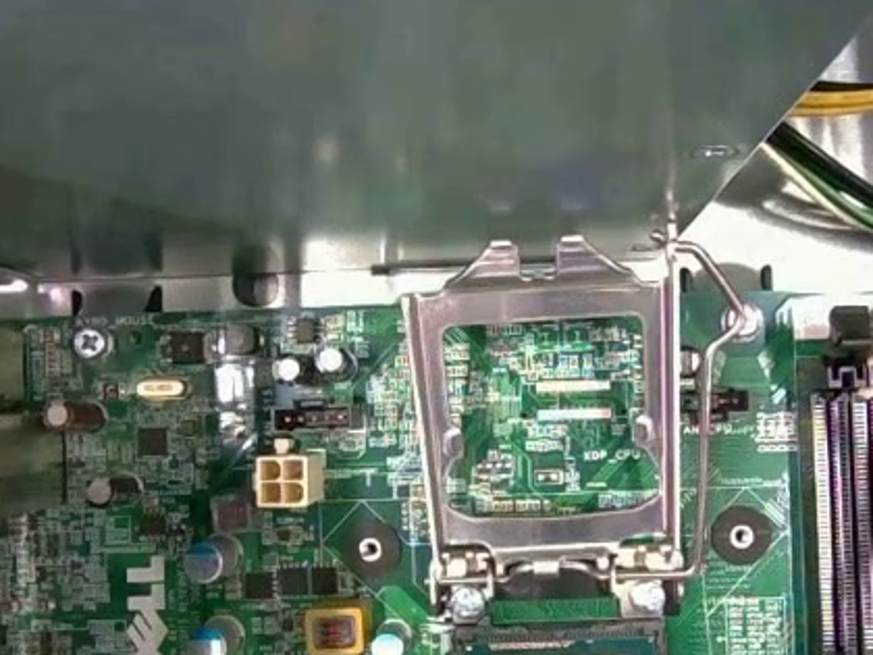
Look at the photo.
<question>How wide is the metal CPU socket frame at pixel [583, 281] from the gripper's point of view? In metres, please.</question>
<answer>0.047 m</answer>
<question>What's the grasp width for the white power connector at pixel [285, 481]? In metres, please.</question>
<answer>0.013 m</answer>
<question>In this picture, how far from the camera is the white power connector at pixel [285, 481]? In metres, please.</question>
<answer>0.157 m</answer>
